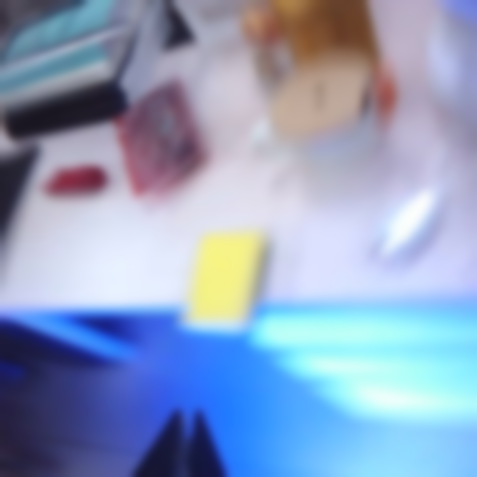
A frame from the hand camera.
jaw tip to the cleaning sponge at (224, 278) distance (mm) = 342
